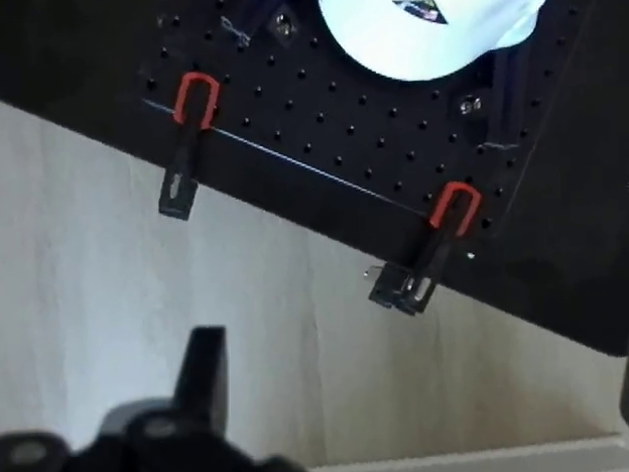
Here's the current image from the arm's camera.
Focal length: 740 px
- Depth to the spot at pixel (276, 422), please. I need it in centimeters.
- It's 135.7 cm away.
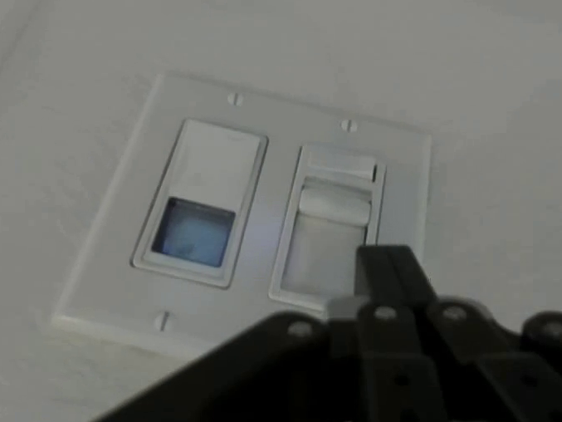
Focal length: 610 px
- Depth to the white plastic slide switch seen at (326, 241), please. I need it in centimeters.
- It's 21.4 cm away.
